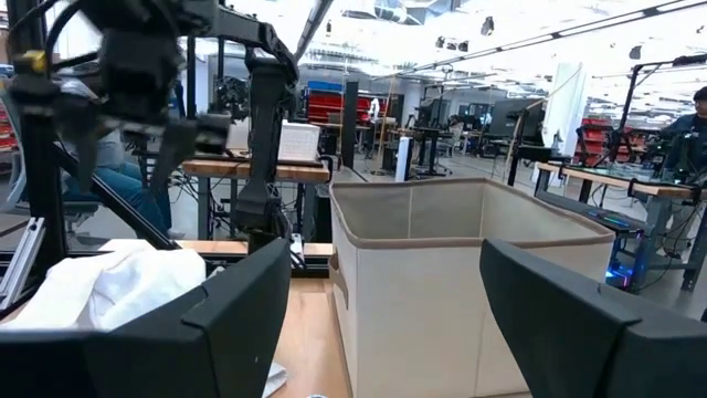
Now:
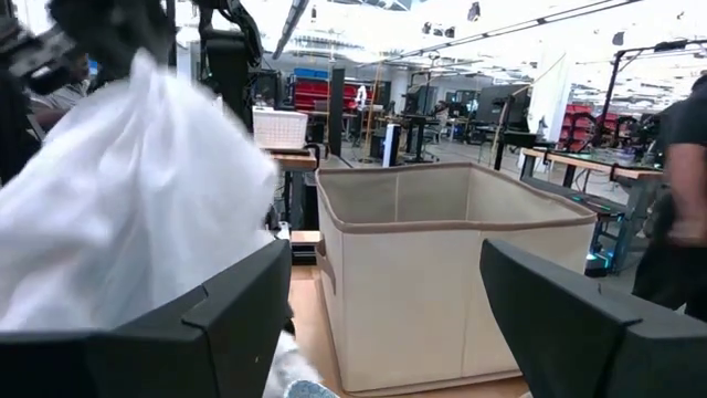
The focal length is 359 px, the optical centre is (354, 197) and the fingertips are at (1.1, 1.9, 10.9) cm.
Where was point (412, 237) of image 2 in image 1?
[426, 254]
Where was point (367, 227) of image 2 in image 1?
[381, 242]
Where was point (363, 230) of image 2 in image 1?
[377, 245]
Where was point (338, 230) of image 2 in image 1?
[352, 245]
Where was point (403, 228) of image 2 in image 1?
[417, 244]
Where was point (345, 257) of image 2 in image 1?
[359, 272]
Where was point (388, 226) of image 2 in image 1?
[402, 241]
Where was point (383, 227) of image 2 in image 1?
[397, 242]
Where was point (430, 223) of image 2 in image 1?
[444, 241]
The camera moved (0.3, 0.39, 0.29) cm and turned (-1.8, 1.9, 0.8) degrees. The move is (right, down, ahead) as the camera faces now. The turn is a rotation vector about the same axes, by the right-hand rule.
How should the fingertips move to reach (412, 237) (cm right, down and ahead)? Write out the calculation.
In image 1: (426, 254)
Lens distortion: small
Without the rotation = (426, 254) rotated by (1.8, -1.9, -0.8) degrees = (414, 241)
Parallax in y = 241 − 237 = 4 px, too small to triangulate
Depth ≈ 36.3 cm
Right of the camera = (x − centre x) × depth / focal length = (412 − 354) × 36.3 / 359 = 5.9 cm
Down from the camera = (y − centre y) × depth / focal length = (237 − 197) × 36.3 / 359 = 4.0 cm
From the fingertips = (right, down, depth) − fingertips = (5.9, 4.0, 36.3) − (1.1, 1.9, 10.9) = (4.8, 2.1, 25.4) cm
Would closing now pinch that exact spot? no
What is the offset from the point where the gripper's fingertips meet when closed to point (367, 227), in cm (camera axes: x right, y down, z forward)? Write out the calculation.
In image 1: (381, 242)
Lens distortion: small
Without the rotation = (381, 242) rotated by (1.8, -1.9, -0.8) degrees = (370, 230)
Parallax in x = 370 − 367 = 3 px, too small to triangulate
Depth ≈ 35.8 cm
Right of the camera = (x − centre x) × depth / focal length = (367 − 354) × 35.8 / 359 = 1.3 cm
Down from the camera = (y − centre y) × depth / focal length = (227 − 197) × 35.8 / 359 = 3.0 cm
From the fingertips = (right, down, depth) − fingertips = (1.3, 3.0, 35.8) − (1.1, 1.9, 10.9) = (0.2, 1.1, 24.9) cm
Would closing now pinch that exact spot? no
